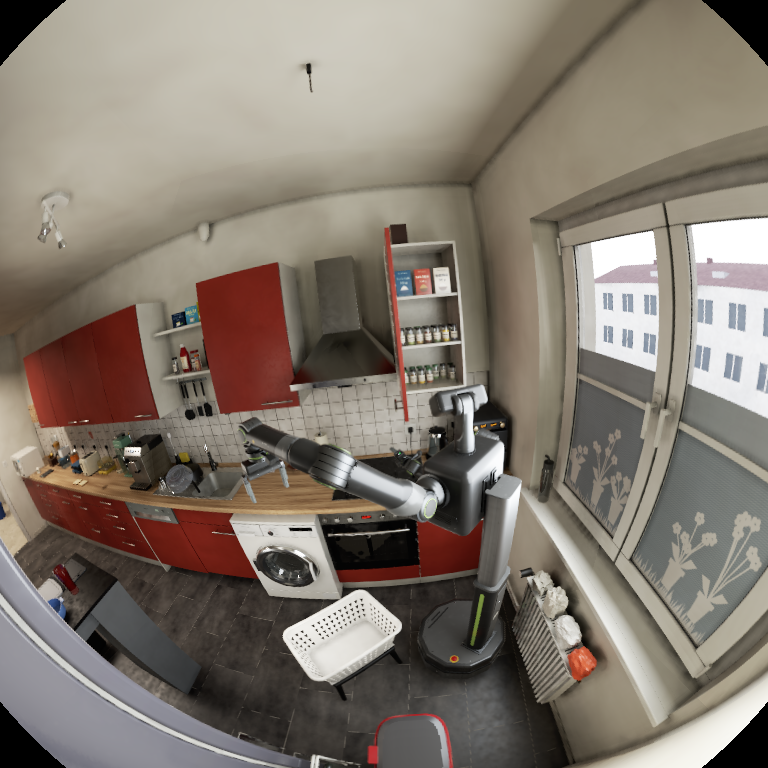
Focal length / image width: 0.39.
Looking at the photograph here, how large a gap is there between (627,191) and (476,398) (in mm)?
899

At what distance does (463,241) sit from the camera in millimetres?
1822

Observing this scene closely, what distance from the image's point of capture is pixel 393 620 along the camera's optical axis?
1.225m

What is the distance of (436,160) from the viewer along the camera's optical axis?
1346mm

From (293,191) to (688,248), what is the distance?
1983 mm

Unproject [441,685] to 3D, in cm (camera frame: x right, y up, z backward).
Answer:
(33.6, -176.2, -109.8)

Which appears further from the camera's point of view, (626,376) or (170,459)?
(170,459)

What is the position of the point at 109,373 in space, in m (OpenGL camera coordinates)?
(-2.165, 0.083, -1.669)

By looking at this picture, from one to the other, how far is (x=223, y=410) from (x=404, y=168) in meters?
1.868

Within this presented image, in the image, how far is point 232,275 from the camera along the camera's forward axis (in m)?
1.529

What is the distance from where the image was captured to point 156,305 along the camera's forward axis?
5.908 feet

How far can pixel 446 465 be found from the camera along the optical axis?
2.997ft

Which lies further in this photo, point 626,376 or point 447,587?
point 447,587

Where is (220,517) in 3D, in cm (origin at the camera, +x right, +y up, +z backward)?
(-112.2, -91.6, -171.1)

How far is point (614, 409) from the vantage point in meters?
0.924

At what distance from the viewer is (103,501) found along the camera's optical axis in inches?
68.06

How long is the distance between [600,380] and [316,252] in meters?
1.791

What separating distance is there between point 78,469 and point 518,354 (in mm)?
4272

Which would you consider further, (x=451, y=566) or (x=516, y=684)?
(x=451, y=566)

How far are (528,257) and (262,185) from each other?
150.0 centimetres

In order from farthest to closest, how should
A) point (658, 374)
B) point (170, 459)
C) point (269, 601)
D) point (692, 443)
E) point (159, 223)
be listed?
point (170, 459)
point (269, 601)
point (159, 223)
point (658, 374)
point (692, 443)

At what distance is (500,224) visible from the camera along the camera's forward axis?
1.440m

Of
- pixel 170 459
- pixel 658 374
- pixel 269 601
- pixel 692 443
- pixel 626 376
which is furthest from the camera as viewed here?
pixel 170 459
